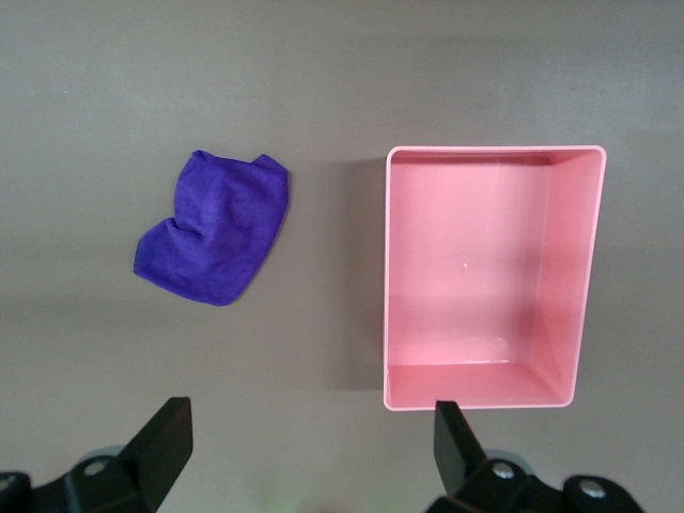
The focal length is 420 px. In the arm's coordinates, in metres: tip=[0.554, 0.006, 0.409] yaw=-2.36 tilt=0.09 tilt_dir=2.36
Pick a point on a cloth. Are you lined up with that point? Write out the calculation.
Cloth: pixel (215, 227)
Where the gripper would land: (333, 240)
Gap right in the image ≈ -0.151 m
Gap up in the image ≈ 0.024 m
Image right, in the arm's axes = (cos(yaw), sin(yaw)) = (cos(-2.36), sin(-2.36)) = (-0.710, -0.704)
Image up, in the arm's axes = (-sin(yaw), cos(yaw)) = (0.704, -0.710)
Move = gap right × image right + gap up × image up = -0.151 × (-0.710, -0.704) + 0.024 × (0.704, -0.710) = (0.124, 0.089) m
Target = tip + move = (0.554, 0.006) + (0.124, 0.089) = (0.678, 0.095) m
Distance to move = √(0.124² + 0.089²) = 0.153 m
Lined up (within 0.02 m)? 0.153 ≥ 0.02, so no
